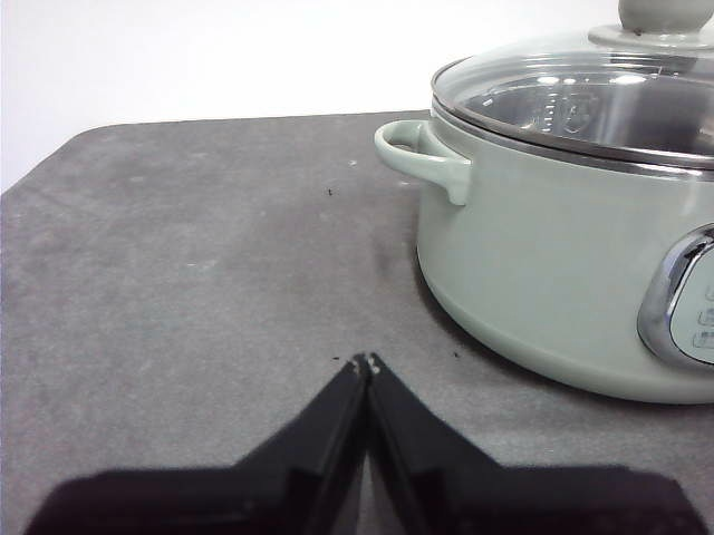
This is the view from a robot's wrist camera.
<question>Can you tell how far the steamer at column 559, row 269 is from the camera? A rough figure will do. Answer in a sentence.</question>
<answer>The distance between the lens and the steamer at column 559, row 269 is 0.24 metres.</answer>
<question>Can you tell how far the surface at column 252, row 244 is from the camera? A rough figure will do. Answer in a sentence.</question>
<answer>The distance between the lens and the surface at column 252, row 244 is 0.43 metres.</answer>
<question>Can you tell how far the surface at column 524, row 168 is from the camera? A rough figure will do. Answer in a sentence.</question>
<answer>The distance between the lens and the surface at column 524, row 168 is 0.23 metres.</answer>
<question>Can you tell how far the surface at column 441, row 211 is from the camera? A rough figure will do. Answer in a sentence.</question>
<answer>The distance between the lens and the surface at column 441, row 211 is 0.29 metres.</answer>
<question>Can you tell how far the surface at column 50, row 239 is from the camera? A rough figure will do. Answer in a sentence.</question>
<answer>The distance between the lens and the surface at column 50, row 239 is 0.45 metres.</answer>
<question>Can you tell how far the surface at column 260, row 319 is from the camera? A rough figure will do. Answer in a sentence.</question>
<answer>The distance between the lens and the surface at column 260, row 319 is 0.34 metres.</answer>
